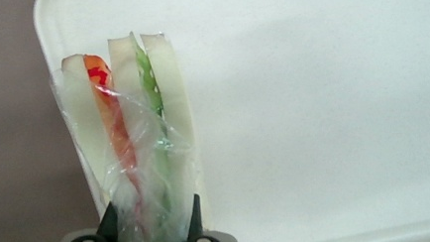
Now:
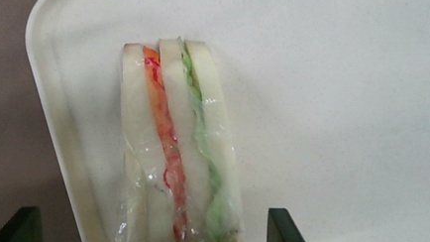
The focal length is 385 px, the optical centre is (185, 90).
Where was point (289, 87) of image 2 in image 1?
[247, 48]
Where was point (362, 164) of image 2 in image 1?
[311, 109]
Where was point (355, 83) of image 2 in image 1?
[301, 42]
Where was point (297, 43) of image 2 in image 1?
[251, 11]
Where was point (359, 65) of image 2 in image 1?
[303, 27]
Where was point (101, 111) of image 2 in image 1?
hidden
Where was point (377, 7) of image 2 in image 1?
out of view
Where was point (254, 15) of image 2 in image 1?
out of view
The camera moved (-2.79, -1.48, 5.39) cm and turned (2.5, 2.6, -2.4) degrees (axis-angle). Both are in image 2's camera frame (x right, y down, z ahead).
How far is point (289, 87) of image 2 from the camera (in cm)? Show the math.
Match in image 1: (247, 48)
Lens distortion: small
Corrected for the turn = (247, 48) rotated by (-2.5, -2.6, 2.4) degrees = (230, 67)
Shift in x = 230 - 289 = -59 px
Pixels from centre = 230 - 185 = 45 px
Depth = (focal length · move right - pixels from centre · move ahead) / shift = (385 · (-2.79) - 45 · 5.39) / (-59) = (-1074.15 - 242.55) / (-59) = -1316.7 / (-59) = 22.3 cm
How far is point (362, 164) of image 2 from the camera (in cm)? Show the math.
Match in image 1: (311, 109)
Lens distortion: small
Corrected for the turn = (311, 109) rotated by (-2.5, -2.6, 2.4) degrees = (291, 130)
Shift in x = 291 - 362 = -71 px
Pixels from centre = 291 - 185 = 106 px
Depth = (focal length · move right - pixels from centre · move ahead) / shift = (385 · (-2.79) - 106 · 5.39) / (-71) = (-1074.15 - 571.34) / (-71) = -1645.49 / (-71) = 23.2 cm
